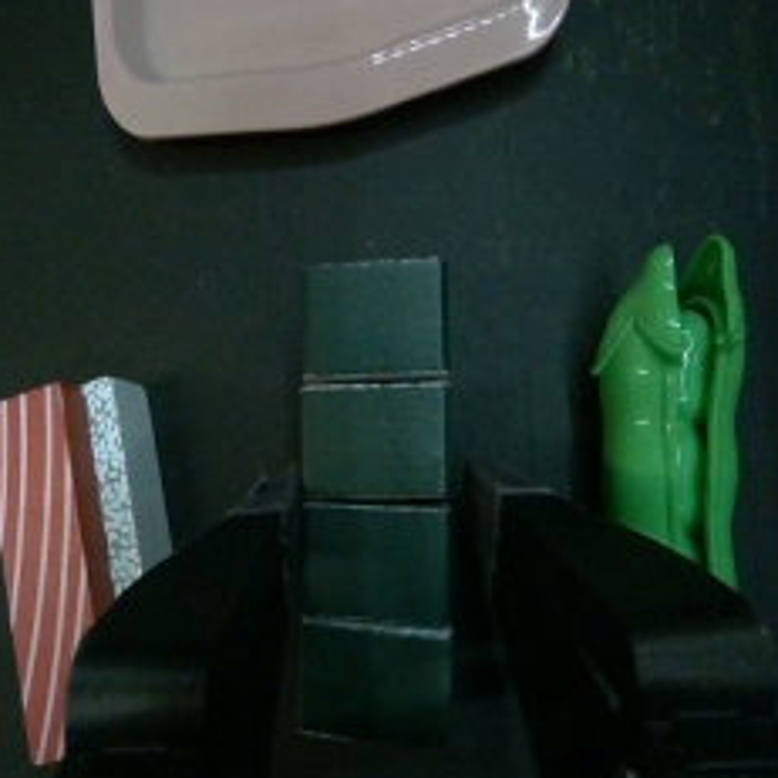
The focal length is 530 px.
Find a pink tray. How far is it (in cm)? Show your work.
Pixel: (325, 62)
Opposite edges: (99, 67), (496, 67)
Apparent span = 496 − 99 = 397 px
Physical span ≈ 12.4 cm
Distance = focal length × physical span ÷ apparent span = 530 × 12.4 ÷ 397 = 16.6 cm
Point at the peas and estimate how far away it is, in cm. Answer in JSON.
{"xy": [678, 385], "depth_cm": 12.9}
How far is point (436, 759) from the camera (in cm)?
15.2
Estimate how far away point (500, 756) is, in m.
0.151
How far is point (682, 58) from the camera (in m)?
0.155
